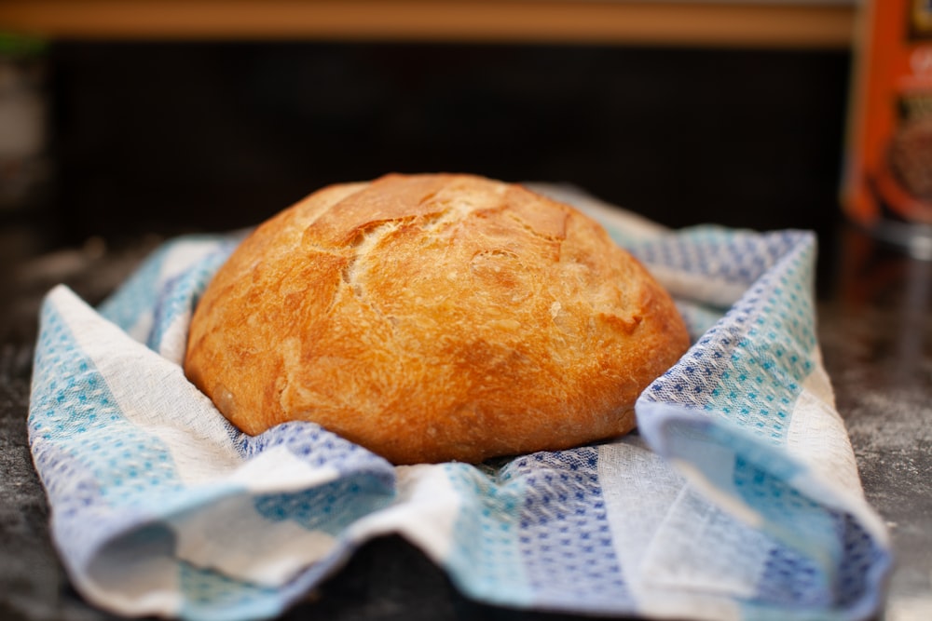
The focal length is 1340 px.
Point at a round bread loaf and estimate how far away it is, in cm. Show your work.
Location: (434, 323)
Opposite edges: (196, 316), (684, 327)
Size in the image = sqrt((684 - 196)**2 + (327 - 316)**2) = 488 px
Real size ~ 21.0 cm
Depth = focal length * real size / size in the image = 1340 * 21.0 / 488 = 57.7 cm
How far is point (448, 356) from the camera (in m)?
0.554
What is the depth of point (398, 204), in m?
0.611
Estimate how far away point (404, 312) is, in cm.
56.2
